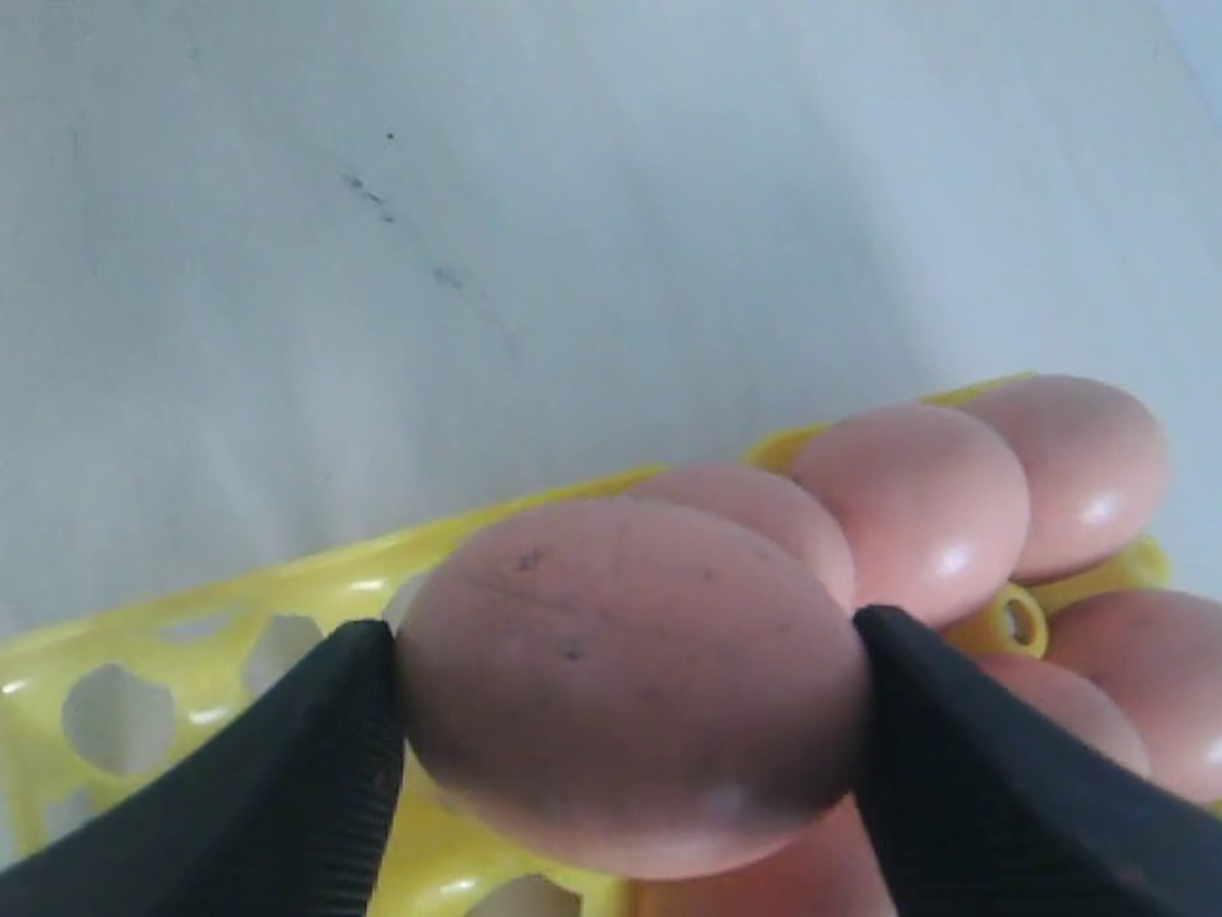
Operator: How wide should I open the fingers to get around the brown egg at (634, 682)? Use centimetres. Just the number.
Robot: 5.1
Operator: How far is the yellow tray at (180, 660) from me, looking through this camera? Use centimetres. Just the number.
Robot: 14.4
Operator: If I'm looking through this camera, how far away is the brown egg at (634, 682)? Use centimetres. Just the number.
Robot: 9.4
